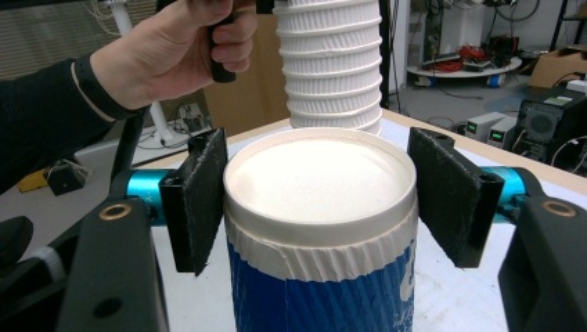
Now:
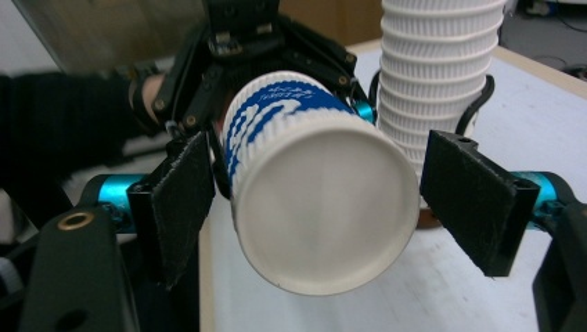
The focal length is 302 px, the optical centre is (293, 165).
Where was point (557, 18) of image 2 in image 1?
[437, 88]
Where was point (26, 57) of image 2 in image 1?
out of view
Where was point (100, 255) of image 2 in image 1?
on the gripper
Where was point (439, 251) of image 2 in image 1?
hidden
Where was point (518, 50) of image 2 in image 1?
[416, 113]
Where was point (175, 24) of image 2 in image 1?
hidden
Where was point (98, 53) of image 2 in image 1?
hidden
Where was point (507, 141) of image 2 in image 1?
hidden
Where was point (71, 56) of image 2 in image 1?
out of view
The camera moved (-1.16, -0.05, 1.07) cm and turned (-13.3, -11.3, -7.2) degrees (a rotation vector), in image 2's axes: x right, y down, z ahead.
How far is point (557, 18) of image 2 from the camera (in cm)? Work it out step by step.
In image 1: (437, 88)
Lens distortion: small
Corrected for the turn = (437, 88) rotated by (13.3, 11.3, 7.2) degrees = (554, 18)
Disparity in x = 554 − 557 = -3 px, too small to triangulate
Depth by eye ≈ 217.8 cm
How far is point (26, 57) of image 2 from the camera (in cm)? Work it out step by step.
In image 1: out of view, so can't triangulate
Depth by eye ≈ 193.8 cm
